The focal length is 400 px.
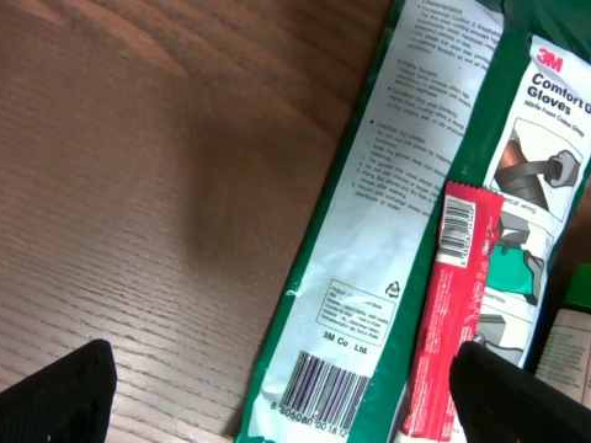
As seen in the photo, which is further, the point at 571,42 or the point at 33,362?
the point at 571,42

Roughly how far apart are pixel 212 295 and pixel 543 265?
0.562 ft

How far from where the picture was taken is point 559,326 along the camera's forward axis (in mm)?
204

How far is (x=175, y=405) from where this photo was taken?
0.631 feet

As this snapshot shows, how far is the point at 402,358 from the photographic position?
19.4cm

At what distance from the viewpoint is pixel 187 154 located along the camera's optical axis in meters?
0.192

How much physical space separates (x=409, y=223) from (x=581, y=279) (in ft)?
0.302

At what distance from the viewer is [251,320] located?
19.8cm

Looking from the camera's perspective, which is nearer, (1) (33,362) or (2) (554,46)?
(1) (33,362)

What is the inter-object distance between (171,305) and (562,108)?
223 mm

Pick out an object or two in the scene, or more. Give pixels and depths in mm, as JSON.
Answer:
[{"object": "barcode", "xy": [309, 394], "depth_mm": 191}]

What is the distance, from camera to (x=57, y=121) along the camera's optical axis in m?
0.182

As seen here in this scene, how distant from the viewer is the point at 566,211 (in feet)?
0.714

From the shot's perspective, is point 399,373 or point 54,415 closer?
point 54,415

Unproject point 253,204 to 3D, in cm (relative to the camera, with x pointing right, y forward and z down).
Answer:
(-2.1, 19.8, -0.8)

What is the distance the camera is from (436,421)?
0.622ft

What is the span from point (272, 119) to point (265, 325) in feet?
0.337

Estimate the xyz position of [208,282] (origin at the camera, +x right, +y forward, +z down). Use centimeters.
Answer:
(-4.3, 19.4, 3.0)
